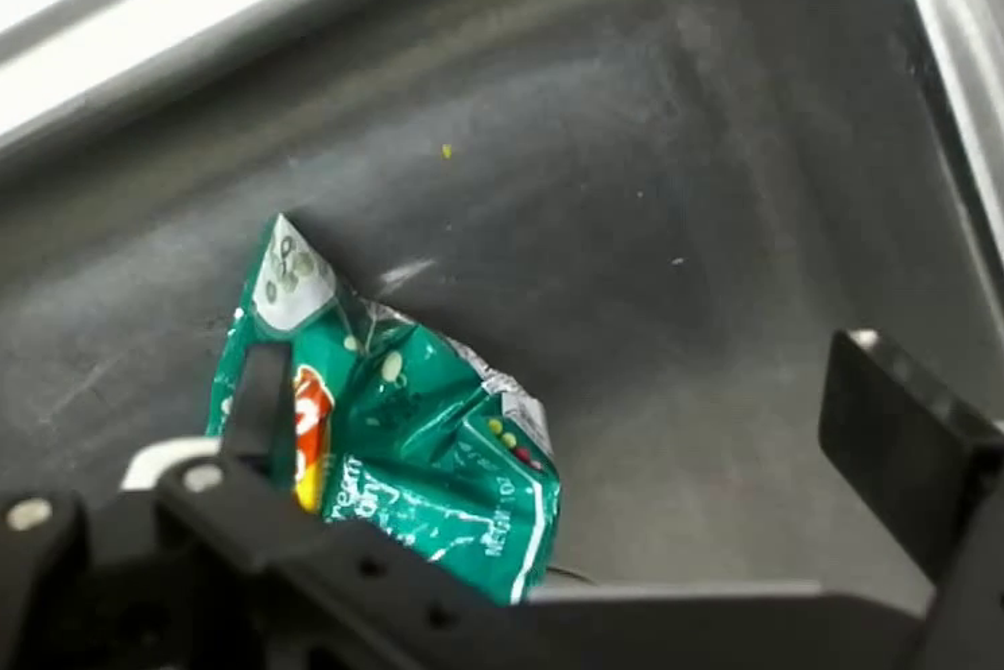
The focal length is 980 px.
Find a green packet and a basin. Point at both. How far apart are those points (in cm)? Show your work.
Green packet: pixel (415, 453), depth ≈ 33.8 cm
Basin: pixel (596, 136), depth ≈ 34.1 cm
Gap in the image plane ≈ 12.6 cm
Depth gap = 34.1 - 33.8 = 0.3 cm
Distance = sqrt(gap in the image plane^2 + depth gap^2) = sqrt(12.6^2 + 0.3^2) = 12.6 cm
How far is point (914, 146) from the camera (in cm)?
22.5
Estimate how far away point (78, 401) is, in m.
0.39
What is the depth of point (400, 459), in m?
0.34
